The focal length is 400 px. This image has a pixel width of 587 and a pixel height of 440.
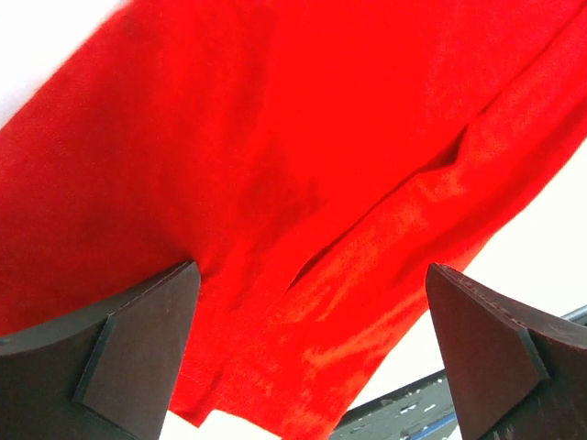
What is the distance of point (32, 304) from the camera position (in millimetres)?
125

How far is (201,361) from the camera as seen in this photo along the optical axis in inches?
6.56

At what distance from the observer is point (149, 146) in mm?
122

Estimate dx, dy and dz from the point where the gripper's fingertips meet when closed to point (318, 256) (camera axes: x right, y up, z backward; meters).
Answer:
(0.006, 0.002, -0.032)

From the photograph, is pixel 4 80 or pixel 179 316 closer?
pixel 4 80

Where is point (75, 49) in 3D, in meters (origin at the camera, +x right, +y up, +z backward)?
(-0.056, 0.044, -0.105)

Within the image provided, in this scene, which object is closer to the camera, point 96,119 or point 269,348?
point 96,119

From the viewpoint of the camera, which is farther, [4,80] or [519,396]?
[4,80]

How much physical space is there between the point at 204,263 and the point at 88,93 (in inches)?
2.70

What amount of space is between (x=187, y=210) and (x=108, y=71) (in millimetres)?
49

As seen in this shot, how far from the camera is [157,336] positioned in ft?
0.38

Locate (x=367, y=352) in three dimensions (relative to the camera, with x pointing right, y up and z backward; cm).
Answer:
(4.2, -7.4, -21.9)

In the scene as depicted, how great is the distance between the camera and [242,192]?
0.476ft

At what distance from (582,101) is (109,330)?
26.3 cm

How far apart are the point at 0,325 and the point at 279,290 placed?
95 mm

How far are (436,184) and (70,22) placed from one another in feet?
0.51

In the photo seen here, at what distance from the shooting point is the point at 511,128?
199 mm

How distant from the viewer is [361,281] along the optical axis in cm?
19.3

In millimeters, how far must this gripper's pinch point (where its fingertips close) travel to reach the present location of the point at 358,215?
44

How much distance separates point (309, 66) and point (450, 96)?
75mm

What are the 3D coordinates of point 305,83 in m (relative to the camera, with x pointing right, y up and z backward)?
(0.005, 0.048, -0.139)

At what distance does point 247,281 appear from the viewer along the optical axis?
0.16 meters

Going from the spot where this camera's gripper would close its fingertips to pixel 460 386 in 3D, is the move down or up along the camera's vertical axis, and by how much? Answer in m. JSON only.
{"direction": "down", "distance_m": 0.030}

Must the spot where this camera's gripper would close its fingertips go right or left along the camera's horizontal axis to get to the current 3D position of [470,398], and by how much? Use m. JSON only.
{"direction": "right", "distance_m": 0.042}

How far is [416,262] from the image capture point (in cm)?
20.6

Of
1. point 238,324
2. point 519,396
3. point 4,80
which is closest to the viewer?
point 519,396

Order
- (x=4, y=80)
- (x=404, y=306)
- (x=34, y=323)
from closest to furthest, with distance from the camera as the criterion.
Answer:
(x=4, y=80), (x=34, y=323), (x=404, y=306)
